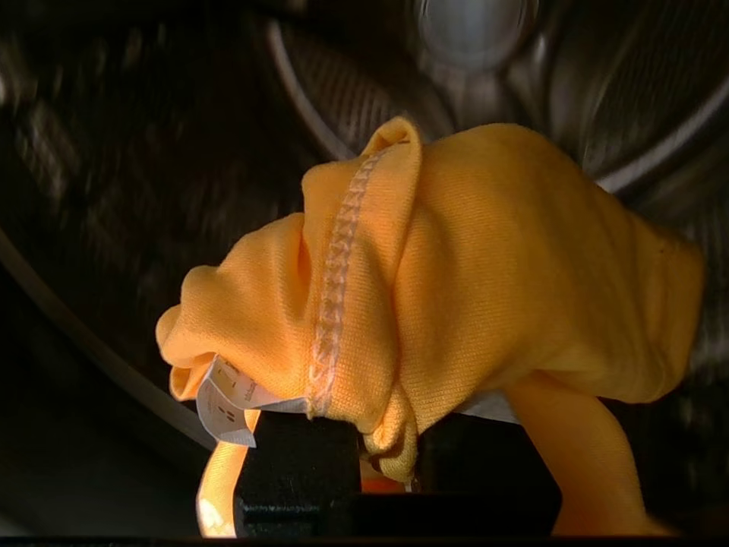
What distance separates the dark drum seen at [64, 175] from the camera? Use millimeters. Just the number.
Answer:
325
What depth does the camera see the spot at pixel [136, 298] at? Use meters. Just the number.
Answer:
0.349
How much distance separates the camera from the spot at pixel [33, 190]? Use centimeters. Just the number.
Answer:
31.0
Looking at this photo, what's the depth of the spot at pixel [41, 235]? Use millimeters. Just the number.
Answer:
312
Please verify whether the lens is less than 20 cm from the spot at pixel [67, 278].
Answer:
No
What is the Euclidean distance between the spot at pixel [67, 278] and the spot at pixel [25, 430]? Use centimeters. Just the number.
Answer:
10.1
